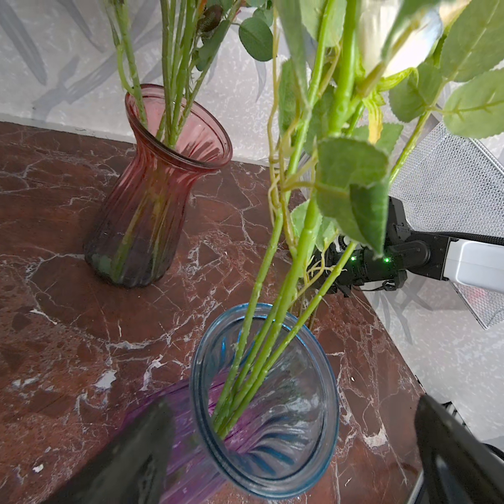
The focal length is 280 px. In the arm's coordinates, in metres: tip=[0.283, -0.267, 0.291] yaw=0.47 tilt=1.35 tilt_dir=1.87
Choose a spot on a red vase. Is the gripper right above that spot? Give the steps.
Red vase: at (158, 187)
Spot straight below the gripper: (210, 455)
Offset right in the picture ≈ -0.080 m
Offset up in the picture ≈ 0.212 m
Picture right, in the arm's axes = (cos(yaw), sin(yaw)) = (cos(0.47), sin(0.47)) = (0.892, 0.453)
Picture up, in the arm's axes = (-sin(yaw), cos(yaw)) = (-0.453, 0.892)
Move = offset right * picture right + offset up * picture up = -0.080 * (0.892, 0.453) + 0.212 * (-0.453, 0.892) = (-0.167, 0.153) m
New position = tip + move = (0.283, -0.267) + (-0.167, 0.153) = (0.116, -0.114) m
Distance to move = sqrt((-0.167)^2 + 0.153^2) = 0.226 m
Lined up (within 0.02 m)? 0.226 >= 0.02, so no
